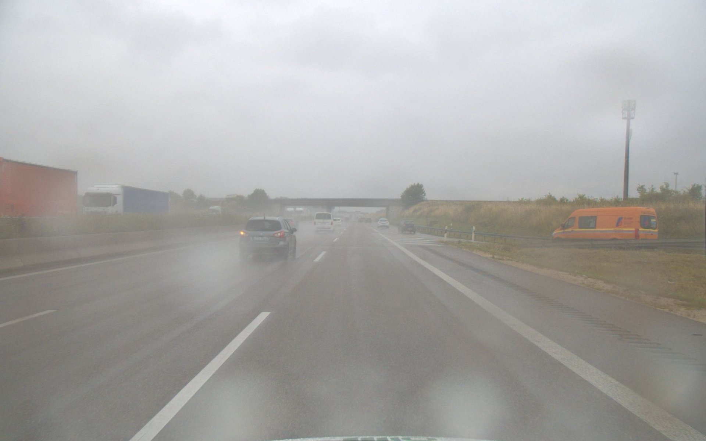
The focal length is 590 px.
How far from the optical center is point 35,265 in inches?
698

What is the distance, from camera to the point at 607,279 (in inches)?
653

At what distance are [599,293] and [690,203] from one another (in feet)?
123

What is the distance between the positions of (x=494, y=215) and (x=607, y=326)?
60.5m

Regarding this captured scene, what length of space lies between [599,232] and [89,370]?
116ft

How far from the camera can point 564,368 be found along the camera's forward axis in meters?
6.17

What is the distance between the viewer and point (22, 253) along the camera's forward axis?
17350 millimetres

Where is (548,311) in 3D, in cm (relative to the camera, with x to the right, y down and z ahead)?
(319, 151, 996)

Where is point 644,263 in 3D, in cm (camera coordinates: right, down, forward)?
(1026, 160, 2136)

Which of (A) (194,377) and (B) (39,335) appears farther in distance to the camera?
(B) (39,335)

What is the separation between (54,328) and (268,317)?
3.08 meters

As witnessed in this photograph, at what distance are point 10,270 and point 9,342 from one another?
10.9 metres

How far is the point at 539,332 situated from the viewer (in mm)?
8143

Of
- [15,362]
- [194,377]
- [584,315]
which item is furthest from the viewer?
[584,315]

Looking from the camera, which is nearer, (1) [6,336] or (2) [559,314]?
(1) [6,336]

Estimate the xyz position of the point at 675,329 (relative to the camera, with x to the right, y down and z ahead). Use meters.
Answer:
(4.48, 1.52, 8.41)

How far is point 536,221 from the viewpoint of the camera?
55994 millimetres

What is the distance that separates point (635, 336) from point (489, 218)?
59938 millimetres

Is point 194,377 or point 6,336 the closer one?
point 194,377

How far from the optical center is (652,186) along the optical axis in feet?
189

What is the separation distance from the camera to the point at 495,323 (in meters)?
8.83

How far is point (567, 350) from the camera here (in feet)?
23.0

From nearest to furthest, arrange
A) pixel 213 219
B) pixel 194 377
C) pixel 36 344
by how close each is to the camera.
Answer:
pixel 194 377
pixel 36 344
pixel 213 219
